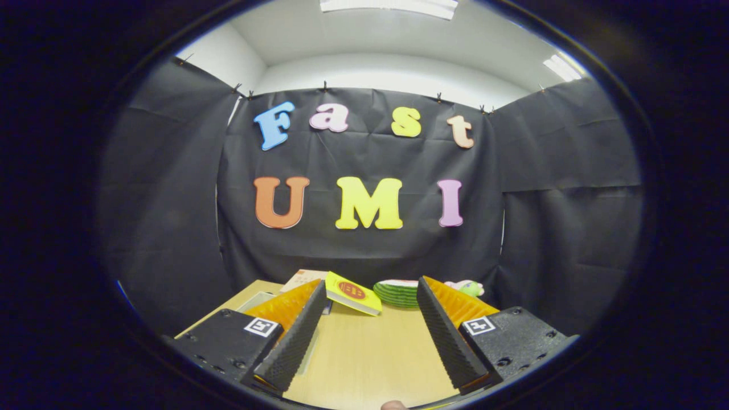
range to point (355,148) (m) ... 0.968
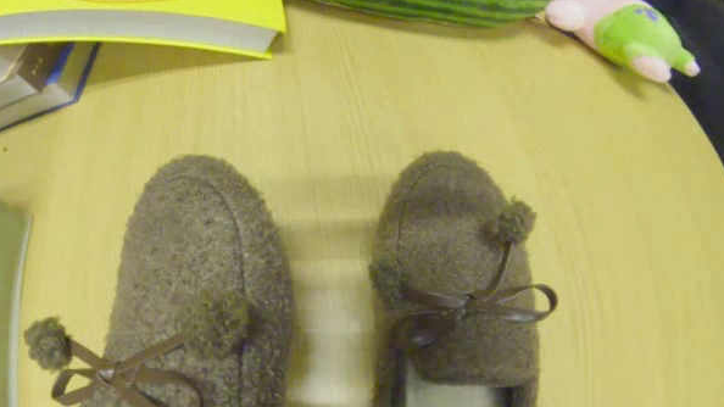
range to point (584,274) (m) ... 0.243
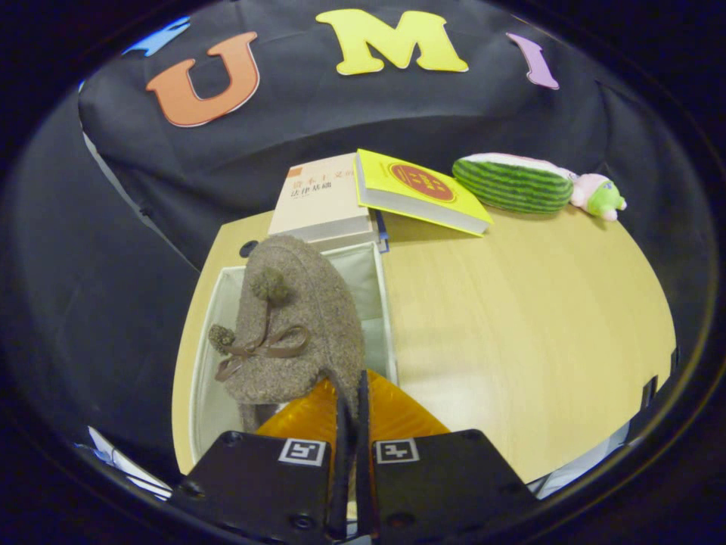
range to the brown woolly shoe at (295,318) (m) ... 0.128
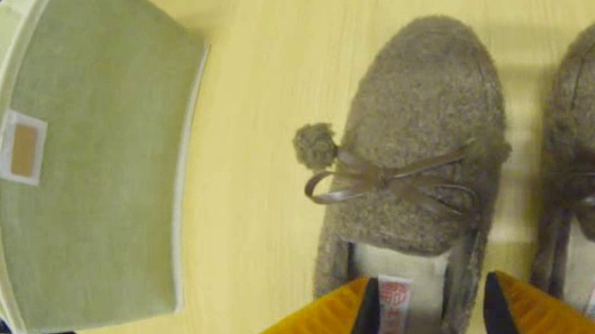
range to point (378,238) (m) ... 0.140
